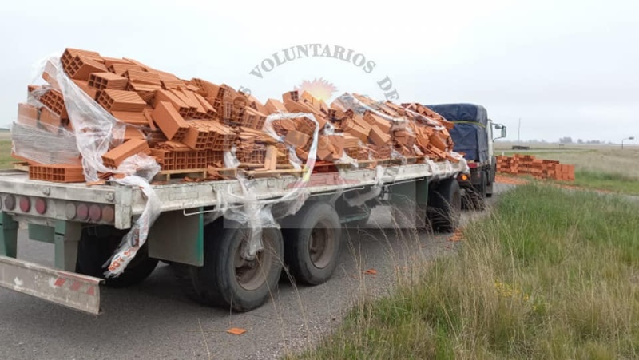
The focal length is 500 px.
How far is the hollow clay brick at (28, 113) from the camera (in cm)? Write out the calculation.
Opposite edges: (26, 103), (26, 124)
Real size ≈ 19.7 cm
Apparent size = 124 - 103 = 21 px
Depth = focal length × real size / apparent size = 500 × 19.7 / 21 = 469.0 cm
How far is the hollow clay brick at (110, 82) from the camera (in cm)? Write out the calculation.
Opposite edges: (88, 81), (128, 81)
Real size ≈ 34.4 cm
Apparent size = 128 - 88 = 40 px
Depth = focal length × real size / apparent size = 500 × 34.4 / 40 = 430.0 cm
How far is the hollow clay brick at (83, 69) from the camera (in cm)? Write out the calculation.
Opposite edges: (72, 60), (106, 72)
Real size ≈ 31.7 cm
Apparent size = √((106 - 72)² + (72 - 60)²) = 36 px
Depth = focal length × real size / apparent size = 500 × 31.7 / 36 = 440.3 cm
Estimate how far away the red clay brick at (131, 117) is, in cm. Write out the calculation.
Opposite edges: (110, 113), (149, 123)
Real size ≈ 34.4 cm
Apparent size = √((149 - 110)² + (123 - 113)²) = 40 px
Depth = focal length × real size / apparent size = 500 × 34.4 / 40 = 430.0 cm
